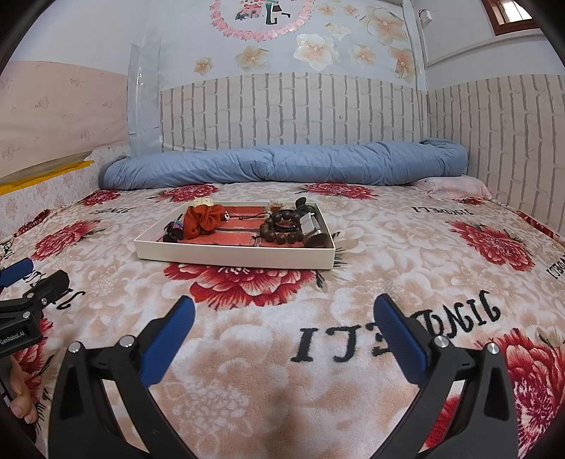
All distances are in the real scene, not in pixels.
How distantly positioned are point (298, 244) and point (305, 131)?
1049mm

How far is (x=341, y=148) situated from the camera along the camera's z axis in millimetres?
938

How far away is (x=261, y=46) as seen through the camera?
987 mm

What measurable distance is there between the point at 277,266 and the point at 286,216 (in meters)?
0.15

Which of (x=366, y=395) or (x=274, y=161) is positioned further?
(x=274, y=161)

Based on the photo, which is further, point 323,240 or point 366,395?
point 323,240

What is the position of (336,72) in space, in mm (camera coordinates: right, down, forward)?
(328, -980, 1052)

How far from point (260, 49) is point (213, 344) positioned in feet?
4.88

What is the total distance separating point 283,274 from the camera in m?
0.31

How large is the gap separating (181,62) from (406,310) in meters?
1.68

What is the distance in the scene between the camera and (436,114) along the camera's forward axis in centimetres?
100.2

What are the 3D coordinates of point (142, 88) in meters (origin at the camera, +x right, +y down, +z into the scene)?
(-0.996, -1.016, 1.045)

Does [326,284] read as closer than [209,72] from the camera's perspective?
Yes

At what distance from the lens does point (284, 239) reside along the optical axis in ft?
1.24

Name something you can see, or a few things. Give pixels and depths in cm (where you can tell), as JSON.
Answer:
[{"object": "rolled blue quilt", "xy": [282, 165], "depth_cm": 87.8}, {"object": "orange scrunchie", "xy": [204, 219], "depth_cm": 39.8}, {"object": "dark wooden bead bracelet", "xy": [282, 227]}, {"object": "pink pillow", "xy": [455, 186], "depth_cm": 72.4}]

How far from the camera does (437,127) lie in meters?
1.02

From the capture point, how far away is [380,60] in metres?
0.98

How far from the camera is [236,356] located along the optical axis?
0.17 meters
